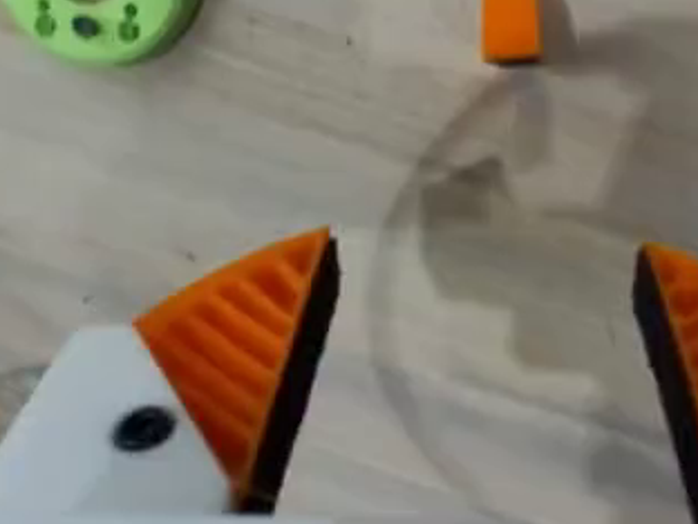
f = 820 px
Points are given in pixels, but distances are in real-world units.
Question: How far is it from point column 533, row 455 over to point column 558, row 86?
Answer: 173 mm

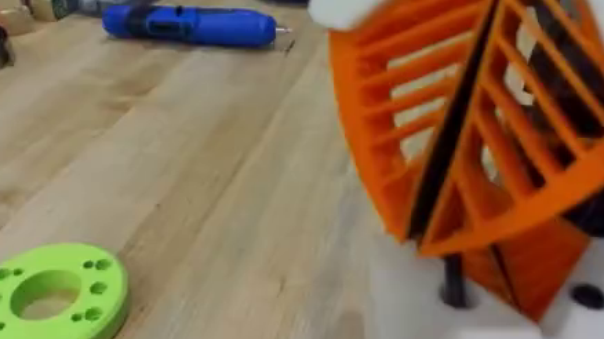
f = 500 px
Question: How far is it from point column 312, row 188 over to point column 47, row 139?
Answer: 242 mm

